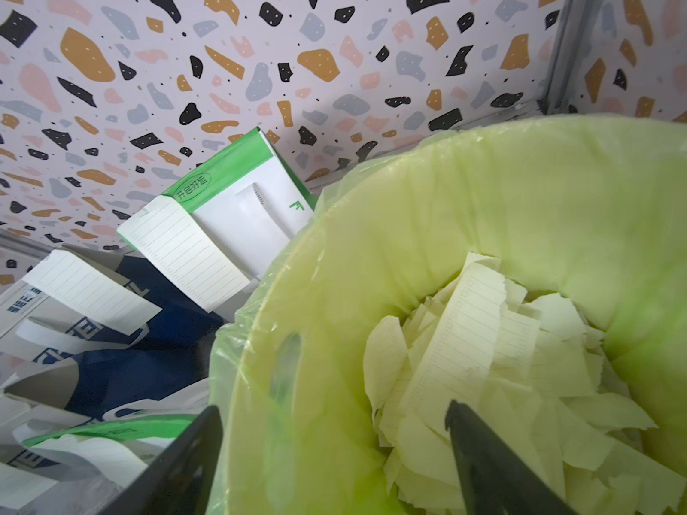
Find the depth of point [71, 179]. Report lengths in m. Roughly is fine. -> 0.57 m
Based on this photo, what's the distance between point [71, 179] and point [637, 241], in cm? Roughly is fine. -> 83 cm
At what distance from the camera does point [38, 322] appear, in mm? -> 382 mm
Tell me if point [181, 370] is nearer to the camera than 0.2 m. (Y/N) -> N
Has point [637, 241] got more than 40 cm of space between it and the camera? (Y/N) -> N
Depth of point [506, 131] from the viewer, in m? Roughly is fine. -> 0.14 m
